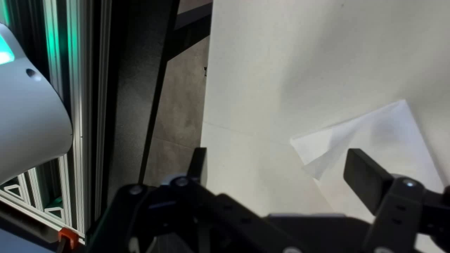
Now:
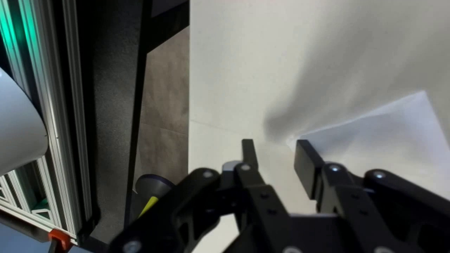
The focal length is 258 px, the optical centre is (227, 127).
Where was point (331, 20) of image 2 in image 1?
[325, 41]
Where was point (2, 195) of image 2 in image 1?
[18, 193]
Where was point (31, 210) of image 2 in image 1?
[44, 208]
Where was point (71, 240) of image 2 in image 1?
[79, 239]
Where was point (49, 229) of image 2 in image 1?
[59, 228]
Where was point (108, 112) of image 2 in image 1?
[127, 115]
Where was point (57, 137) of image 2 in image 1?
[81, 136]
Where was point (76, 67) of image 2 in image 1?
[104, 75]
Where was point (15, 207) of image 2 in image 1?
[29, 206]
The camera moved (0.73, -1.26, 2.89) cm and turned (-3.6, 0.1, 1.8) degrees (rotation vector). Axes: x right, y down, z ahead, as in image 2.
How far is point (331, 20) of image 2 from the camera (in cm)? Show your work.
In image 1: (325, 41)
Lens distortion: small
With the camera's turn undone = (325, 41) rotated by (3.6, -0.1, -1.8) degrees = (324, 20)
Shift in x = 324 - 331 = -7 px, too small to triangulate
Depth by eye ≈ 13.1 cm
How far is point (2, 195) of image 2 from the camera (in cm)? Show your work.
In image 1: (18, 193)
Lens distortion: small
With the camera's turn undone = (18, 193) rotated by (3.6, -0.1, -1.8) degrees = (22, 182)
Shift in x = 22 - 2 = 20 px
Pixels from centre = 22 - 227 = -205 px
Depth = (focal length * move right - pixels from centre * move ahead) / shift = (258 * 0.73 - (-205) * 2.89) / 20 = (188.34 - (-592.45)) / 20 = 780.79 / 20 = 39.0 cm
